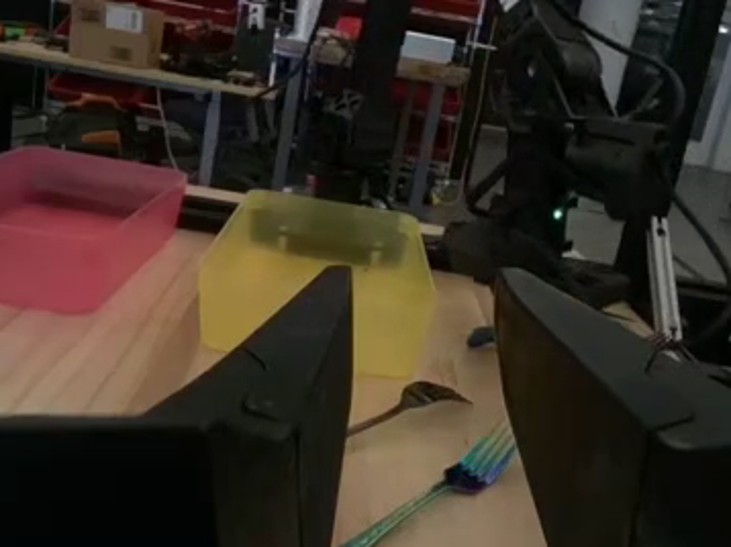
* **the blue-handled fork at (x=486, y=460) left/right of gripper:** Right.
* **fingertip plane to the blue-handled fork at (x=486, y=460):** 246 mm.
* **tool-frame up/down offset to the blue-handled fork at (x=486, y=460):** 256 mm down.
